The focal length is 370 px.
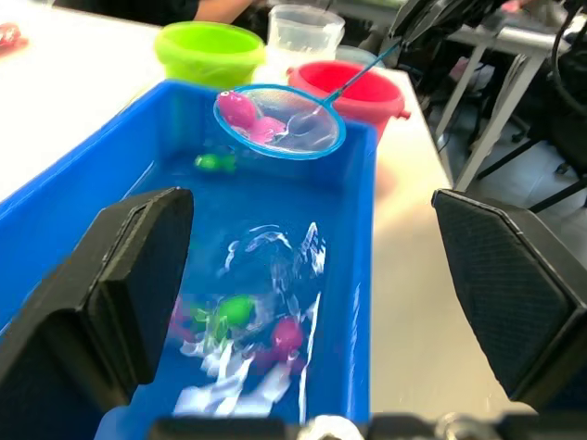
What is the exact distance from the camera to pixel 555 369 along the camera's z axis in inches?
2.38

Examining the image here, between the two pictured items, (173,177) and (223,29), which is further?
(223,29)

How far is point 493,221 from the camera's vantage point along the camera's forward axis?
0.072 m

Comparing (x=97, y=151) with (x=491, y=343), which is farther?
(x=97, y=151)

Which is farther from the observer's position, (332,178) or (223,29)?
(223,29)

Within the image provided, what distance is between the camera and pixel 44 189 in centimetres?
19.7

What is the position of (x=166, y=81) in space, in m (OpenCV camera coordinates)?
(-0.108, -0.118, 0.306)

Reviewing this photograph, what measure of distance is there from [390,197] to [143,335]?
13.30 inches

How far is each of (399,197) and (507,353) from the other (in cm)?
31.9

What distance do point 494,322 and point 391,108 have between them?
0.861 ft

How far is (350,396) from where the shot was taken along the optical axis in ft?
0.434

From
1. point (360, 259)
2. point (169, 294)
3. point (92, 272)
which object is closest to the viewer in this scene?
point (92, 272)

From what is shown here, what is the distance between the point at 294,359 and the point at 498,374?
14.2 centimetres

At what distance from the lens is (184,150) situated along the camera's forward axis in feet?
1.099

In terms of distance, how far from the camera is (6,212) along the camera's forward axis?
176 mm

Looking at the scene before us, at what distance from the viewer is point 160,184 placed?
0.308 meters

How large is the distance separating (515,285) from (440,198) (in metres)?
0.035

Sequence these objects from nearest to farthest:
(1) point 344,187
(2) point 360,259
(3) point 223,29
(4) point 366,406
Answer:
1. (4) point 366,406
2. (2) point 360,259
3. (1) point 344,187
4. (3) point 223,29

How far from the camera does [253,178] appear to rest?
12.97 inches

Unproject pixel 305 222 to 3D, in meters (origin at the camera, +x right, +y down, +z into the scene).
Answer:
(0.009, 0.002, 0.288)

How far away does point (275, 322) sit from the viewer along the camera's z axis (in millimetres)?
215

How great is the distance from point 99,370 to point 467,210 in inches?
3.14

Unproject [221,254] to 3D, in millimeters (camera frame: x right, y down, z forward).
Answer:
(-50, 24, 252)
